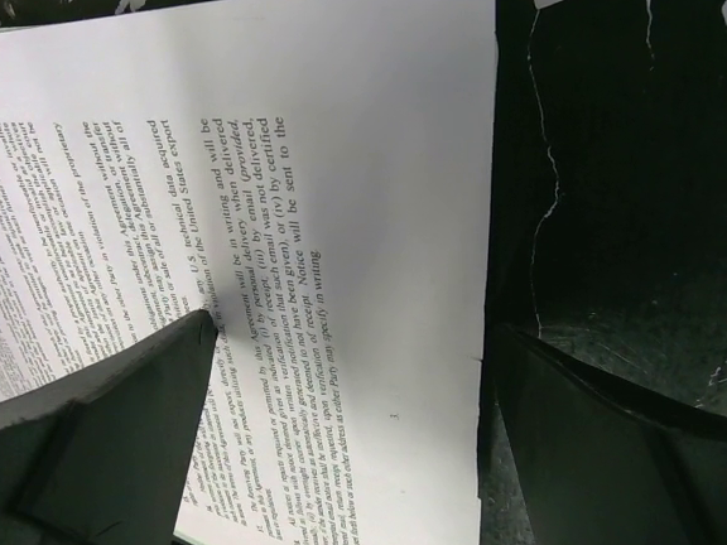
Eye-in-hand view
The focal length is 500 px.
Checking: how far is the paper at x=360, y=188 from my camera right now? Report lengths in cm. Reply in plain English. The z-distance from the camera to the paper at x=360, y=188 is 14 cm.
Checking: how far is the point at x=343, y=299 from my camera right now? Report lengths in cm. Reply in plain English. The z-distance from the camera to the point at x=343, y=299 is 16 cm.
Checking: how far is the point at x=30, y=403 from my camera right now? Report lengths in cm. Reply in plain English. The z-distance from the camera to the point at x=30, y=403 is 8 cm.
